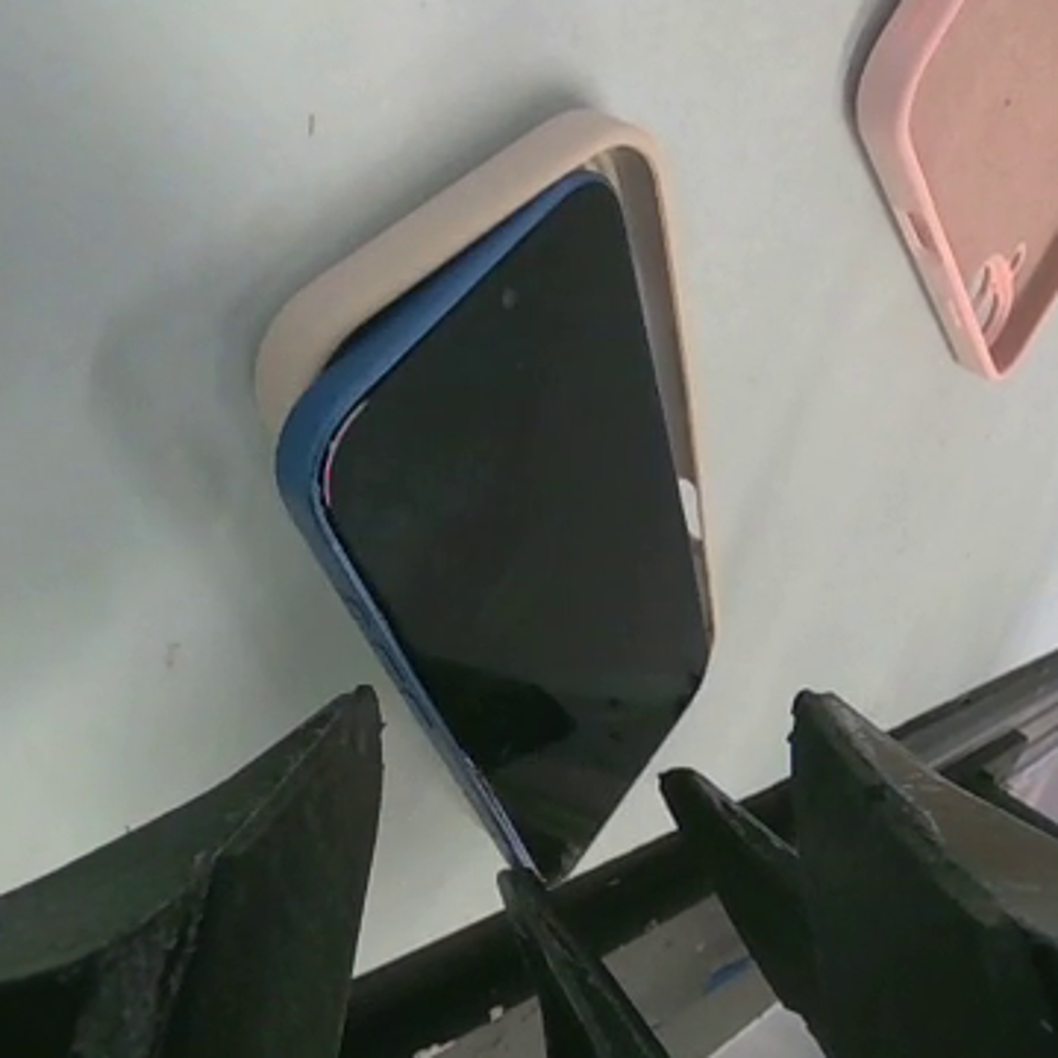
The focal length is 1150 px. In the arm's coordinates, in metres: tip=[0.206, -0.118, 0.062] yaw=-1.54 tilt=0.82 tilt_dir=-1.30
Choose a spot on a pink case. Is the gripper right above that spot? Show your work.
Pink case: pixel (985, 86)
Going straight down, the gripper lands at: (394, 585)
Offset right in the picture ≈ 0.188 m
Offset up in the picture ≈ 0.026 m
Picture right, in the arm's axes = (cos(yaw), sin(yaw)) = (cos(-1.54), sin(-1.54)) = (0.031, -1.000)
Picture up, in the arm's axes = (-sin(yaw), cos(yaw)) = (1.000, 0.031)
Move = offset right × picture right + offset up × picture up = 0.188 × (0.031, -1.000) + 0.026 × (1.000, 0.031) = (0.032, -0.187) m
Target = tip + move = (0.206, -0.118) + (0.032, -0.187) = (0.238, -0.305) m
Distance to move = √(0.032² + (-0.187)²) = 0.190 m
Lined up (within 0.02 m)? 0.190 ≥ 0.02, so no
